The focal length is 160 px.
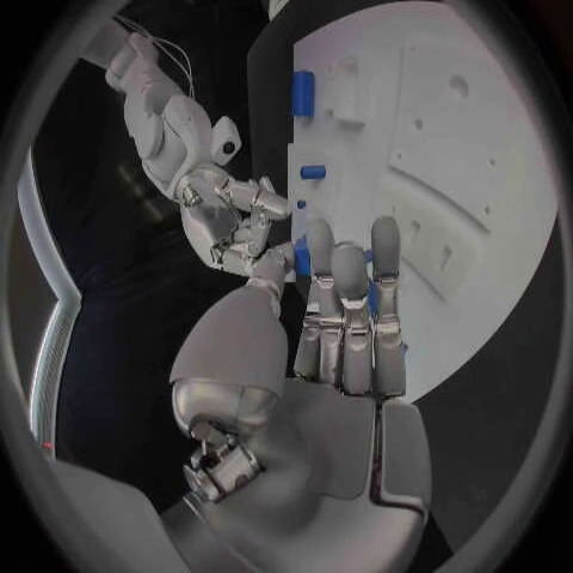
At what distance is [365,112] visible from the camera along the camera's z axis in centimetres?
12.9

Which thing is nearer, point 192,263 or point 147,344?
point 147,344

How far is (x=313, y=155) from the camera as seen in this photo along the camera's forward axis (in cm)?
22.5

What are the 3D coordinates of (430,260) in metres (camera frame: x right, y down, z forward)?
(0.132, -0.019, 0.119)

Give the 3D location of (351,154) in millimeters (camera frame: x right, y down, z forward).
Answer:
(78, -133, 173)

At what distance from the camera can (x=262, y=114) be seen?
1.191ft

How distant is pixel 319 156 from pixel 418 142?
0.485 feet

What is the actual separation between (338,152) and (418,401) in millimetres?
302

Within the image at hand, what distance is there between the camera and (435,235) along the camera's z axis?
0.109m

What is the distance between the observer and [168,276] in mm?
956

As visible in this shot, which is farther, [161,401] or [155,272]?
[155,272]

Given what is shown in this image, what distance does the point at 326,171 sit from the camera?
0.689ft

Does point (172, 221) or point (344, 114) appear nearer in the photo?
point (344, 114)

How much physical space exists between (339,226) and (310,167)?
8.3cm

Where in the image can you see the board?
(478, 143)

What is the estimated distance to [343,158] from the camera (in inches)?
7.34

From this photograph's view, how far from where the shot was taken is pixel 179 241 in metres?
1.196

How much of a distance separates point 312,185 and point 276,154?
0.626 ft
